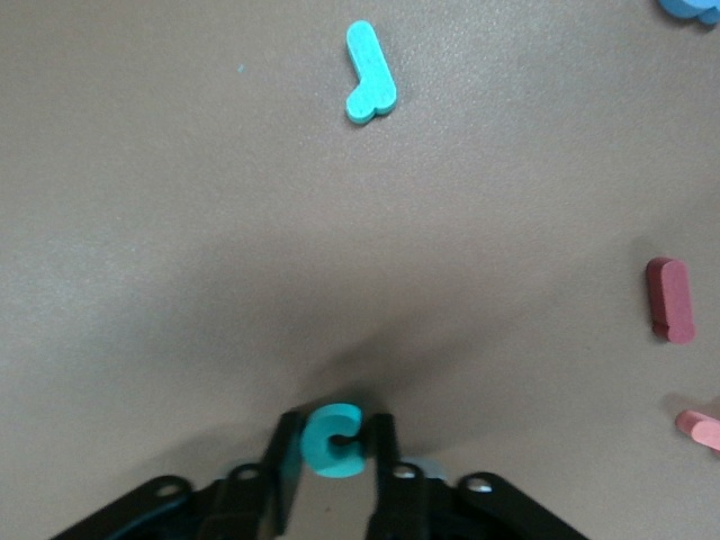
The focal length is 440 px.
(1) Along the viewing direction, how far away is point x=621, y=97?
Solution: About 0.131 m.
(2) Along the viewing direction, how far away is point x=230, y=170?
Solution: About 0.138 m.
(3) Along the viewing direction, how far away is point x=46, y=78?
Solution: About 0.134 m.
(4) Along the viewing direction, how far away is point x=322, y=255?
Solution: About 0.142 m.
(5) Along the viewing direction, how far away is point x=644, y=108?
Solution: About 0.132 m.
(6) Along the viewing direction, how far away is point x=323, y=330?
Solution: About 0.147 m.
